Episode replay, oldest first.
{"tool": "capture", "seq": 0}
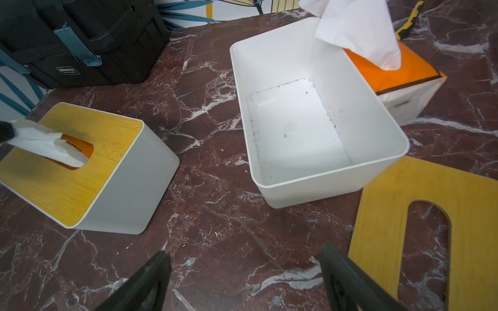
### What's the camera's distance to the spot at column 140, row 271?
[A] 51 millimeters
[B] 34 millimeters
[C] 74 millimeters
C

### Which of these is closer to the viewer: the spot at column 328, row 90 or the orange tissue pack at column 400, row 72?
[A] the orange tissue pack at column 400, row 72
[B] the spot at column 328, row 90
A

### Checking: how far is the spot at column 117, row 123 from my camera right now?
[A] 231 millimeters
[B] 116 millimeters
A

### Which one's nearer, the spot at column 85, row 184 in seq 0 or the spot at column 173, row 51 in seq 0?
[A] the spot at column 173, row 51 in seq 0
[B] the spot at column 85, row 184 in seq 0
B

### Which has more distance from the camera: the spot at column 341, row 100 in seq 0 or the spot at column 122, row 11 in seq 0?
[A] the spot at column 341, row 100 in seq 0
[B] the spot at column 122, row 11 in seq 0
B

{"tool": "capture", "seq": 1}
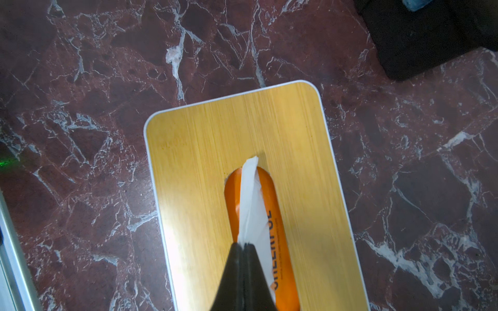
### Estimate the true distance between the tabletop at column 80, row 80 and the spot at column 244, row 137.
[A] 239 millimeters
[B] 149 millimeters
A

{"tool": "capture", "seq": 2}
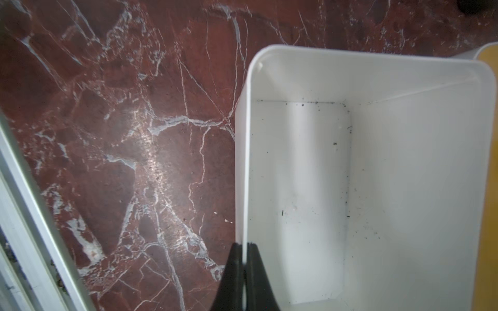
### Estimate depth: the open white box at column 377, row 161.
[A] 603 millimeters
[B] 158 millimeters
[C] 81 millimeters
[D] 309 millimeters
B

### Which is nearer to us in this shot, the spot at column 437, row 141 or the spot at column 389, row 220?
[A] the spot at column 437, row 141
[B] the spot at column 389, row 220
A

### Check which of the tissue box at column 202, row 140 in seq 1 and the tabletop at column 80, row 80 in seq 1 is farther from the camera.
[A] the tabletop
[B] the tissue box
A

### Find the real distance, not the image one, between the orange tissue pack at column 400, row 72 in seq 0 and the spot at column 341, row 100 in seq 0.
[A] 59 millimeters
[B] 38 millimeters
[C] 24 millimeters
A

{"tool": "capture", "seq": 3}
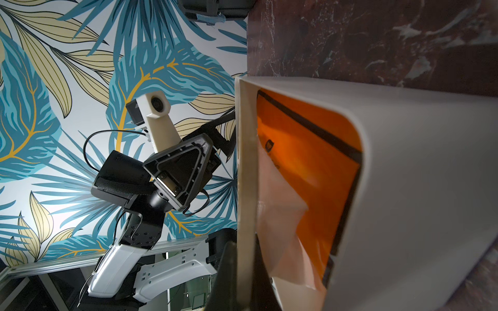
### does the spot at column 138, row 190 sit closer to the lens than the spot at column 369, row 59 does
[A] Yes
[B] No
B

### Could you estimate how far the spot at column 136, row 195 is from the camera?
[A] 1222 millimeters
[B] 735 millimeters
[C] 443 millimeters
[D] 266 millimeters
D

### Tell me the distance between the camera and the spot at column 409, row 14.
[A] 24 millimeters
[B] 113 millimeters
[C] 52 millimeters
B

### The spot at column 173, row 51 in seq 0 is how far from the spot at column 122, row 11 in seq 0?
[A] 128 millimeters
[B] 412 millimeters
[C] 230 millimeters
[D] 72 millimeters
A

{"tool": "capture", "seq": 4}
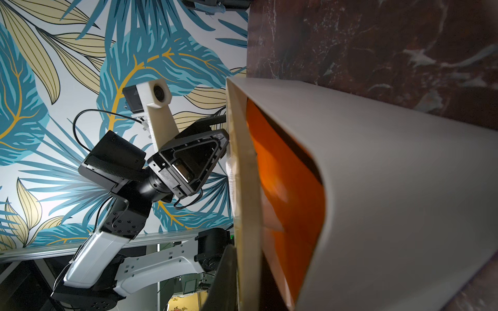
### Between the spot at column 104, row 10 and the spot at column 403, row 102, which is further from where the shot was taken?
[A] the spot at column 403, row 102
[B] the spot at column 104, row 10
B

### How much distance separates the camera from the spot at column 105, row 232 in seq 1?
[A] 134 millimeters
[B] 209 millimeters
B

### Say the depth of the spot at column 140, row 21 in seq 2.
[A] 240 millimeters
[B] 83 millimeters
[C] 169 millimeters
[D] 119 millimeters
C

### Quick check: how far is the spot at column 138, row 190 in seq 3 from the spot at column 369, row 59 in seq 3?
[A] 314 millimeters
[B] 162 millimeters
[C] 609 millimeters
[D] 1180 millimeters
A

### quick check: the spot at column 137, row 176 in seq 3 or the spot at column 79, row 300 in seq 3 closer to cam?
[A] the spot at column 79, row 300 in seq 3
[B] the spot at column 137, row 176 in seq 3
B

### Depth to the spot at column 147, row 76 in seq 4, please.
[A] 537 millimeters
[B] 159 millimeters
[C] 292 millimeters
A

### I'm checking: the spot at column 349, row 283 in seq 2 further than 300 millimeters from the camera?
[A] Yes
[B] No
B

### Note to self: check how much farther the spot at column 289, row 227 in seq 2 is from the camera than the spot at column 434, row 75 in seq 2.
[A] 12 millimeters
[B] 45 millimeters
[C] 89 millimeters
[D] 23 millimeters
C

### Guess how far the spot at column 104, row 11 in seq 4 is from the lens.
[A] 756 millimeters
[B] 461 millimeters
B

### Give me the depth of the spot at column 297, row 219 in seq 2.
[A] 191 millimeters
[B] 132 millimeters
A

